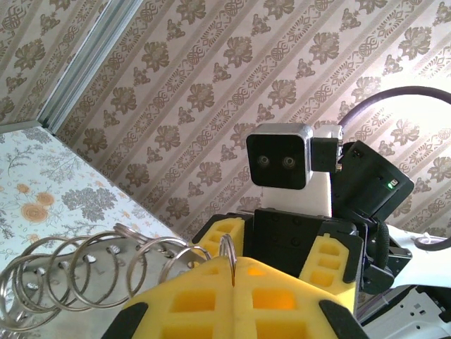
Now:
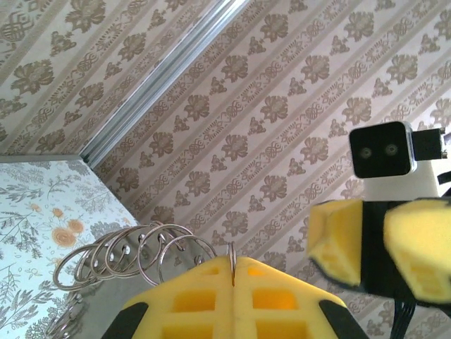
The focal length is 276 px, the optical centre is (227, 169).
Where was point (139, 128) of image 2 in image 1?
[96, 85]
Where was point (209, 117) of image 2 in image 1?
[170, 66]
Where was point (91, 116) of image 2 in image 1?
[38, 77]
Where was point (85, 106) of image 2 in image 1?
[27, 68]
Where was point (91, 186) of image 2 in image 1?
[56, 153]
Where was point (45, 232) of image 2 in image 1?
[13, 210]
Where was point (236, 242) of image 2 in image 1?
[212, 191]
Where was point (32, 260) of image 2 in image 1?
[5, 241]
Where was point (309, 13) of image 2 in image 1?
out of view
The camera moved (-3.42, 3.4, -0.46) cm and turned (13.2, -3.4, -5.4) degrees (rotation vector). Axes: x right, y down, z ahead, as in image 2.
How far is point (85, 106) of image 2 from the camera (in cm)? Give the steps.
Match in image 1: (27, 68)
Lens distortion: small
Corrected for the turn = (27, 68) rotated by (-13.2, 3.4, 5.4) degrees = (68, 122)
Parallax in x = 68 - 85 = -17 px
Pixels from centre = 68 - 227 = -159 px
Depth = (focal length * move right - pixels from centre * move ahead) / parallax = (276 * (-3.42) - (-159) * (-0.46)) / (-17) = (-943.92 - 73.14) / (-17) = -1017.06 / (-17) = 59.8 cm
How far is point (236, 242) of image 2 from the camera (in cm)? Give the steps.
Match in image 1: (212, 191)
Lens distortion: small
Corrected for the turn = (212, 191) rotated by (-13.2, 3.4, 5.4) degrees = (223, 256)
Parallax in y = 256 - 242 = 14 px
Pixels from centre = 256 - 169 = 87 px
Depth = (focal length * move down - pixels from centre * move ahead) / parallax = (276 * 3.4 - 87 * (-0.46)) / 14 = (938.4 - (-40.02)) / 14 = 978.42 / 14 = 69.9 cm
